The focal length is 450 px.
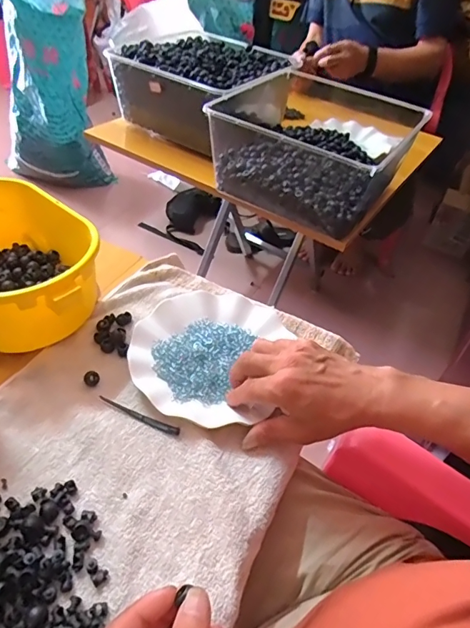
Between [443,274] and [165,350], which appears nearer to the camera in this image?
[165,350]

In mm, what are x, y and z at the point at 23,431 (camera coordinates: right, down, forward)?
(-201, 112, 424)

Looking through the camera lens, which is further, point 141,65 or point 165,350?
point 141,65

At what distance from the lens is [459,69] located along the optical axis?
145.3 cm

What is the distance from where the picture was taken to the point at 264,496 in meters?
0.403

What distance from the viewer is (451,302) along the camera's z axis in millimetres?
1715

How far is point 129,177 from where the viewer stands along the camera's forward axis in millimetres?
1751

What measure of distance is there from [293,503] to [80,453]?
21.9 centimetres

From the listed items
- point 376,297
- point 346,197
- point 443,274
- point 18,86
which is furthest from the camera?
point 376,297

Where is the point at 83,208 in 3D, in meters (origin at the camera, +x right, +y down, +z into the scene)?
(-0.602, -0.418, 1.769)

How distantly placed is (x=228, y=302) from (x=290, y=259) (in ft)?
2.237

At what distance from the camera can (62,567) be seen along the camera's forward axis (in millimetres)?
341

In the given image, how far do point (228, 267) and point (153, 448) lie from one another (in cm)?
110.3

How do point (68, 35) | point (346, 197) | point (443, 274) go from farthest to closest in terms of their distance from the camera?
point (443, 274)
point (68, 35)
point (346, 197)

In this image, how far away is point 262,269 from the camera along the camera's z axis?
1.505 meters

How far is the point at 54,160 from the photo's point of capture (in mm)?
1595

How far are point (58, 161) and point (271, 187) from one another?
1173 millimetres

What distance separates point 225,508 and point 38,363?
249mm

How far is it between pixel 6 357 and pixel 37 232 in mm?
188

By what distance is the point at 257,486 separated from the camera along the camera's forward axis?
0.409 meters

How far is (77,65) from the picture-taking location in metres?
1.422

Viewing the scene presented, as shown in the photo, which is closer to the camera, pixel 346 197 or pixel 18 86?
pixel 346 197

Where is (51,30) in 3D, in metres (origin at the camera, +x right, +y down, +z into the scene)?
(-0.519, -0.802, 1.263)
